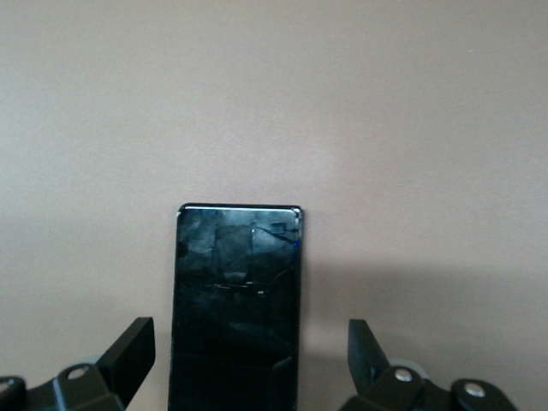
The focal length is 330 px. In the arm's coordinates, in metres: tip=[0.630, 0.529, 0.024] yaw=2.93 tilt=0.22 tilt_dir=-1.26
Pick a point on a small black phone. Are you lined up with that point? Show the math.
Small black phone: at (236, 293)
Spot straight below the gripper: (260, 318)
Gap right in the picture ≈ -0.013 m
Gap up in the picture ≈ 0.014 m
Picture right, in the arm's axes = (cos(yaw), sin(yaw)) = (cos(2.93), sin(2.93)) = (-0.978, 0.210)
Picture up, in the arm's axes = (-sin(yaw), cos(yaw)) = (-0.210, -0.978)
Move = gap right × picture right + gap up × picture up = -0.013 × (-0.978, 0.210) + 0.014 × (-0.210, -0.978) = (0.010, -0.016) m
New position = tip + move = (0.630, 0.529) + (0.010, -0.016) = (0.640, 0.513) m
Length of the move = √(0.010² + (-0.016)²) = 0.019 m
Lined up (within 0.02 m)? 0.019 < 0.02, so yes
